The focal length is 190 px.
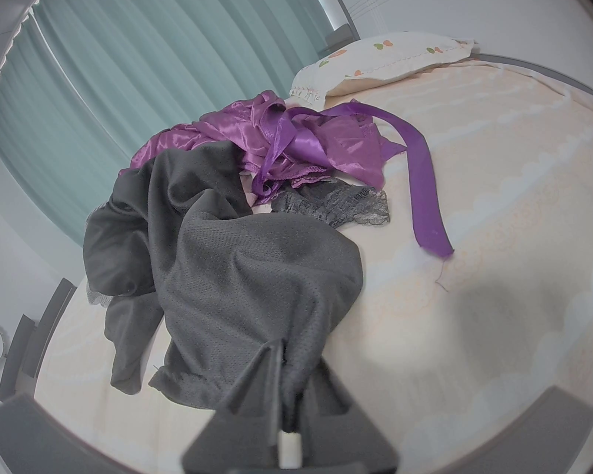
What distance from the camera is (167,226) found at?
0.464ft

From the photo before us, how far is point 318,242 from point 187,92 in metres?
1.46

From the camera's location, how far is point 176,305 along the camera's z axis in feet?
0.34

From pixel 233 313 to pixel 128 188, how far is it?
0.18 m

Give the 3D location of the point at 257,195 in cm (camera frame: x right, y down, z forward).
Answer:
(-3.9, -4.2, 19.0)

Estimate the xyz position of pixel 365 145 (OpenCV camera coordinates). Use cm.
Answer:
(5.6, -7.3, 14.2)

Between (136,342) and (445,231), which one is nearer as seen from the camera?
(445,231)

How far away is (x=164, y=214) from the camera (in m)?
0.14

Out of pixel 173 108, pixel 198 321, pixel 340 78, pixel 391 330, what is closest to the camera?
pixel 391 330

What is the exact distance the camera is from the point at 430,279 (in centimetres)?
7.8

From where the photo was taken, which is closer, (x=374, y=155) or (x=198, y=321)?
(x=198, y=321)

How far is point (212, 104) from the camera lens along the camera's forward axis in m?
1.05

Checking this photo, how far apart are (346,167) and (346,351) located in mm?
116

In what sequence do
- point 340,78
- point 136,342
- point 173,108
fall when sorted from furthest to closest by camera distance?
point 173,108
point 340,78
point 136,342

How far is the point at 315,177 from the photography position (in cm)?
16.2

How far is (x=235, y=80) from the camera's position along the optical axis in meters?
0.98

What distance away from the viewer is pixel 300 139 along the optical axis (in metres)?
0.15

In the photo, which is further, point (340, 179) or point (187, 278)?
point (340, 179)

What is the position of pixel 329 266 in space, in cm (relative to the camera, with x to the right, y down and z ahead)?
(1.7, 1.5, 9.4)

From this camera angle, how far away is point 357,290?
8.8cm

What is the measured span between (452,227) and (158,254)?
0.19 metres

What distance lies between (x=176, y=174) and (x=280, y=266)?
14.2 centimetres

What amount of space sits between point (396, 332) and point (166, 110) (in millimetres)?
1589
